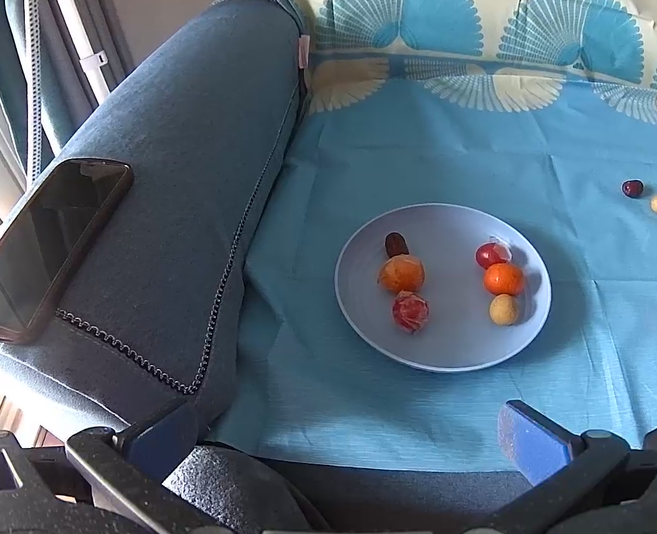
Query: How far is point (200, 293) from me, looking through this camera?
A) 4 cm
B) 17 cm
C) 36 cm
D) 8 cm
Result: C) 36 cm
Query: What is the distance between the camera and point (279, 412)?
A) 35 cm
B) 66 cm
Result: A) 35 cm
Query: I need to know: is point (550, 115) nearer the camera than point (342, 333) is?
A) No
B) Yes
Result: A) No
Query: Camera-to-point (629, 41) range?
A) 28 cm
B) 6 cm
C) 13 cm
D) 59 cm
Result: D) 59 cm
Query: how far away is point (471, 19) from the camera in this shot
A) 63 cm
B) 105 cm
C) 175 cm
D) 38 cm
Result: A) 63 cm
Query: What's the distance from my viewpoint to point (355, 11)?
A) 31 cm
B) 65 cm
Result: B) 65 cm
